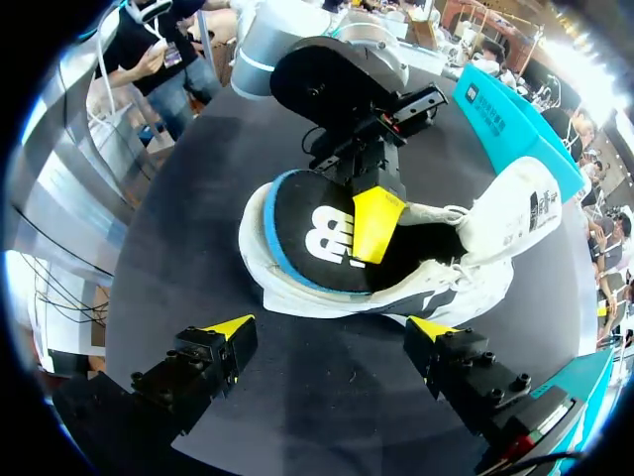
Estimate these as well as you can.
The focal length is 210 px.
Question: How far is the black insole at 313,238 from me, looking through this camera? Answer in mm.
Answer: 100 millimetres.

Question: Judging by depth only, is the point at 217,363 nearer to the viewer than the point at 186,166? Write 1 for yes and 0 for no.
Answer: 1

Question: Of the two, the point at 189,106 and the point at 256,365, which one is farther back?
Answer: The point at 189,106.

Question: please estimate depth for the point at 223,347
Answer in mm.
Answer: 69 millimetres.

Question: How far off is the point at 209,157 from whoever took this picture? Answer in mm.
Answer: 272 millimetres.

